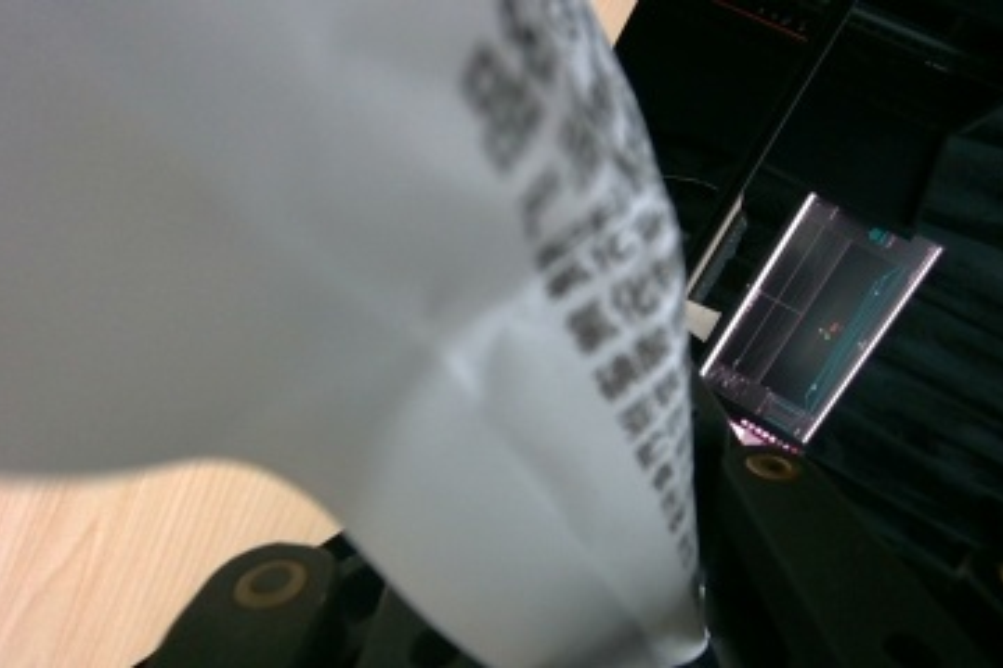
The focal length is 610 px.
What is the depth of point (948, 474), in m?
2.259
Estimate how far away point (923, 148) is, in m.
1.434
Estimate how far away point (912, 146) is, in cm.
144.0
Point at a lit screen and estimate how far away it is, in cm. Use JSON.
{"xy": [823, 321], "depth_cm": 144.8}
